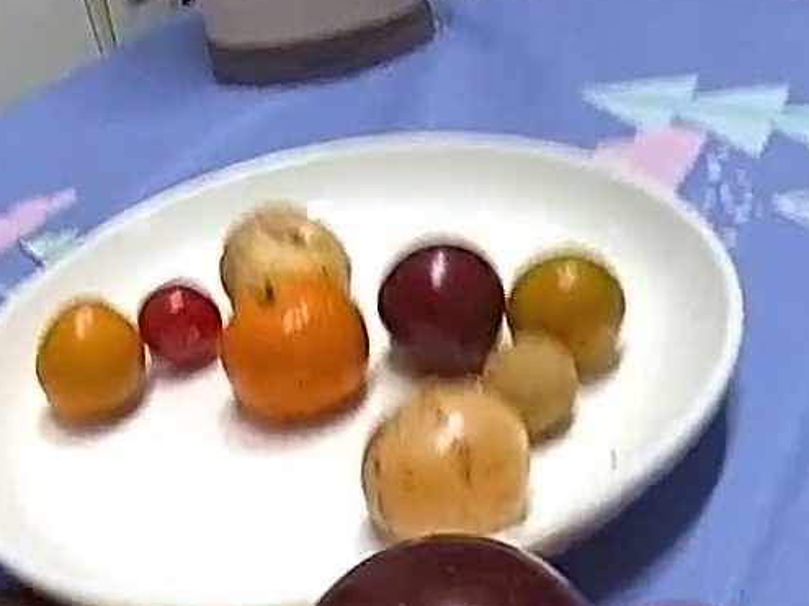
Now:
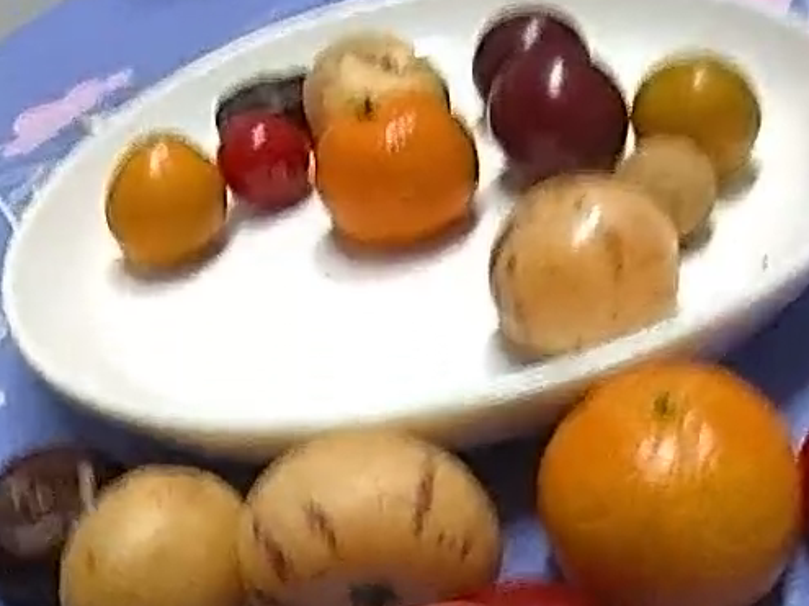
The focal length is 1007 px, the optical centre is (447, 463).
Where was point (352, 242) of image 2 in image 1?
[252, 413]
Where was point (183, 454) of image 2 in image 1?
out of view
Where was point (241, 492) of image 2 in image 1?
out of view
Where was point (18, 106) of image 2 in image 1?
out of view
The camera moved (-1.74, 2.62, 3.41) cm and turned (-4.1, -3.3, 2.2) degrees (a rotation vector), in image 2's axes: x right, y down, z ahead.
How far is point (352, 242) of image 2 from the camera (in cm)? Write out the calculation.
Same point in image 1: (252, 413)
Lens distortion: small
Corrected for the turn = (252, 413) rotated by (4.1, 3.3, -2.2) degrees = (307, 348)
Shift in y = 348 − 242 = 106 px
Pixels from centre = 348 − 463 = -115 px
Depth = (focal length × move down − pixels from centre × move ahead) ÷ shift = (1007 × 2.62 − (-115) × 3.41) ÷ 106 = (2638.34 − (-392.15)) ÷ 106 = 3030.49 ÷ 106 = 28.6 cm
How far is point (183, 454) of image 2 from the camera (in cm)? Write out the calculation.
Same point in image 1: out of view, so can't triangulate
Estimated depth ≈ 24.3 cm
